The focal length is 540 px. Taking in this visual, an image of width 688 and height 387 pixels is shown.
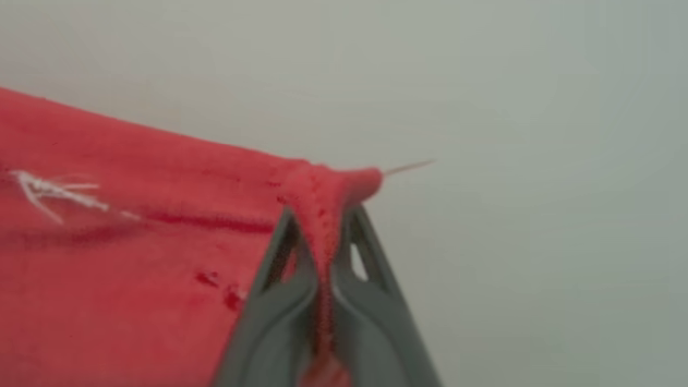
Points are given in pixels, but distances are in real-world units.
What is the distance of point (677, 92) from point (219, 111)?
23.6 cm

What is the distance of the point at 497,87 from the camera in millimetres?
274

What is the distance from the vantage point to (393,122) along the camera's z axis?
28.5 centimetres

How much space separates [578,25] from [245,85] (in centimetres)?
16.9

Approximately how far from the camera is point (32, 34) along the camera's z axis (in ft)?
0.90

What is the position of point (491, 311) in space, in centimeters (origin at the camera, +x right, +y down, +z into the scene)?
(8.9, 7.1, 32.8)

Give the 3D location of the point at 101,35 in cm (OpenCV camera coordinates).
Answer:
(-12.9, -8.4, 27.3)

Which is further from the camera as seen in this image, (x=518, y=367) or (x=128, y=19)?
(x=518, y=367)

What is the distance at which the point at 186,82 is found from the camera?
0.921ft

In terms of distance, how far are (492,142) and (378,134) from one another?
0.197ft

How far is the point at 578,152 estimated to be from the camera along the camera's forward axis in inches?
11.25

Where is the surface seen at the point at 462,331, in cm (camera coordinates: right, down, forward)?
(7.3, 8.6, 33.6)

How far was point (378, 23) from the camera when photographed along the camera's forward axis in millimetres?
264

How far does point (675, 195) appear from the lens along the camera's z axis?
0.960ft

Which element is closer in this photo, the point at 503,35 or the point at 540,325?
the point at 503,35

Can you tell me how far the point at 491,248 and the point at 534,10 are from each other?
13.1 centimetres

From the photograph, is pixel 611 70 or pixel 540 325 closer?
pixel 611 70

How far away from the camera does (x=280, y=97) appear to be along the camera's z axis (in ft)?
0.92

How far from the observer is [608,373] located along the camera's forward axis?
0.34 meters

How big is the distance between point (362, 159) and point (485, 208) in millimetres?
75

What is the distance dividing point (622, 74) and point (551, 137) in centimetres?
4.5
